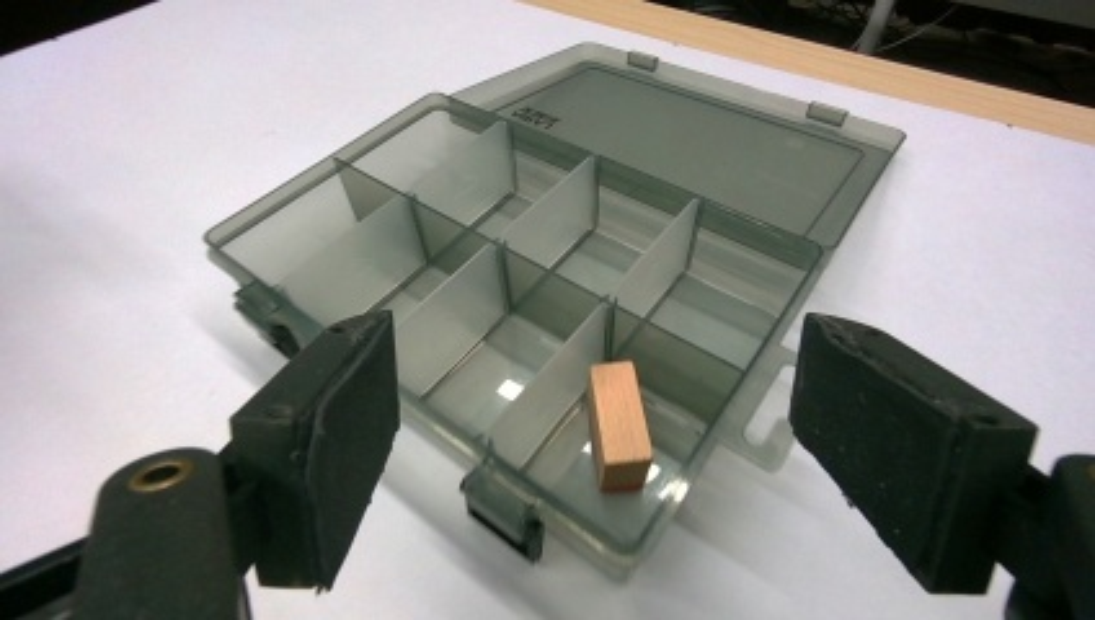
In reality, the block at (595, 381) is 0.017 meters wide.
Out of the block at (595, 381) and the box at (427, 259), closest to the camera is the block.
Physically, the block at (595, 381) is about 0.041 meters in length.
